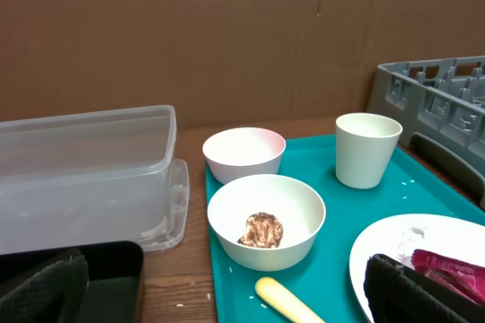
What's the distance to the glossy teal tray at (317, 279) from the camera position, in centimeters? about 27.5 cm
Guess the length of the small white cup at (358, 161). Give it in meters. about 0.101 m
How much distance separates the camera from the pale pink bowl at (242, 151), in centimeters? about 47.0 cm
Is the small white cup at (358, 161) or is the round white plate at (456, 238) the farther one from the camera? the small white cup
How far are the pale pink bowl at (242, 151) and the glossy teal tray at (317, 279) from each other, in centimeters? about 24.2 cm
